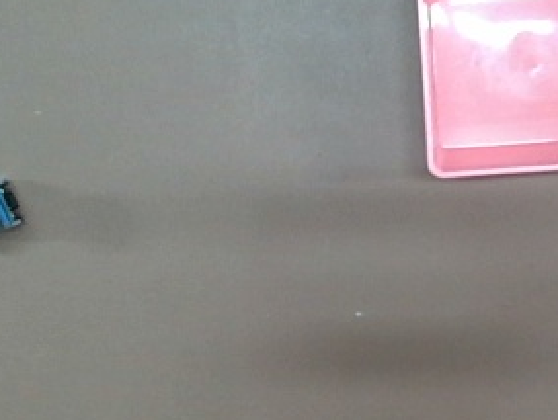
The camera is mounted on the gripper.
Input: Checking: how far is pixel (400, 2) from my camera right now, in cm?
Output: 46.4 centimeters
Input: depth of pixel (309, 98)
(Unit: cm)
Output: 48.0 centimeters
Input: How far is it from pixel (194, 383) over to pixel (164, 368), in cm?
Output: 2.2 centimeters
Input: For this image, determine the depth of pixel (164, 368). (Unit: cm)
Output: 51.8 centimeters
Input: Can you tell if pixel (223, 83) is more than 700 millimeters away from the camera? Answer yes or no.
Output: no
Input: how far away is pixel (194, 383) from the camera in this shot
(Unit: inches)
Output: 20.3 inches
